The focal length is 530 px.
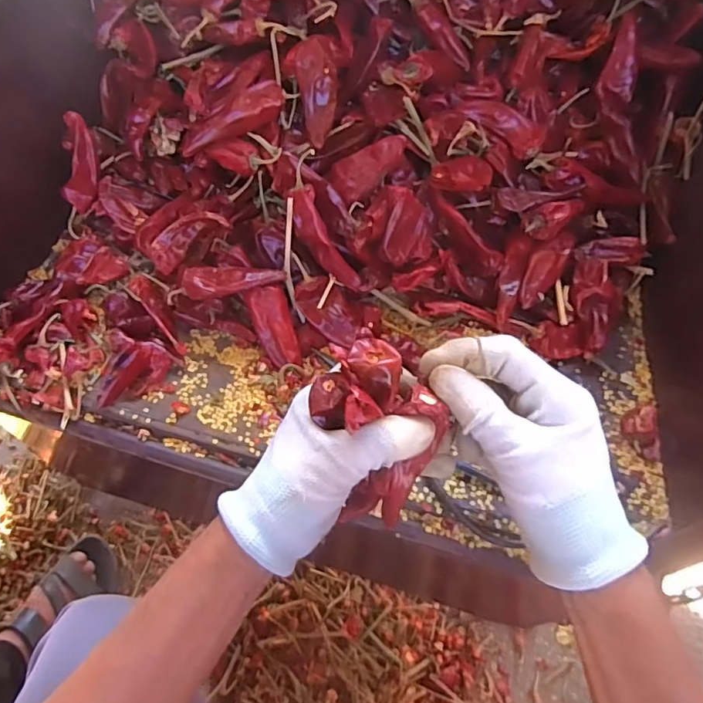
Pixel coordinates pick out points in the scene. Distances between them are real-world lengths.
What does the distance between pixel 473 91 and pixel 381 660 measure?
2.156ft

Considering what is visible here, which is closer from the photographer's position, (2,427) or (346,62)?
(346,62)

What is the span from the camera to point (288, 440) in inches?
11.78

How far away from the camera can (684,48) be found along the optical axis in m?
0.461

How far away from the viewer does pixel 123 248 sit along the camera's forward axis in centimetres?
46.8

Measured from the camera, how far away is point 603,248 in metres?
0.476

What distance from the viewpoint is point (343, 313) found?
430 millimetres

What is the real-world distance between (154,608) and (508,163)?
0.423 metres

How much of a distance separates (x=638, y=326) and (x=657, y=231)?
0.081 meters

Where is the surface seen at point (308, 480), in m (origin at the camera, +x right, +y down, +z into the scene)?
(-0.025, 0.067, 0.283)

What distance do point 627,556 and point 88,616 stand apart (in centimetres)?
32.3

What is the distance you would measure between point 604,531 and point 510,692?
0.566 meters

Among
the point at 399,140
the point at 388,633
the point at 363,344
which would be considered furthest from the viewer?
the point at 388,633

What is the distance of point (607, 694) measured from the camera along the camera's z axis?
29.3 cm

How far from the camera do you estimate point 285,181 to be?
42.1 centimetres

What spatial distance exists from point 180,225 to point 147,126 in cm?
11.2

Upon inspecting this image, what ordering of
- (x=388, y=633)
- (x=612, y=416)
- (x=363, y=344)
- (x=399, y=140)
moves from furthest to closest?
(x=388, y=633)
(x=612, y=416)
(x=399, y=140)
(x=363, y=344)

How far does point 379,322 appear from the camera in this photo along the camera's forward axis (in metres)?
0.436

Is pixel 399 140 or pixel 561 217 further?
pixel 561 217

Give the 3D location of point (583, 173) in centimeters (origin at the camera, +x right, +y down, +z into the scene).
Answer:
(18.5, -14.7, 44.4)

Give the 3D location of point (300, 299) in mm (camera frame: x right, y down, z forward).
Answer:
(-43, -43, 418)

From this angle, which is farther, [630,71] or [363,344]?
[630,71]

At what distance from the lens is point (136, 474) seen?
2.588ft
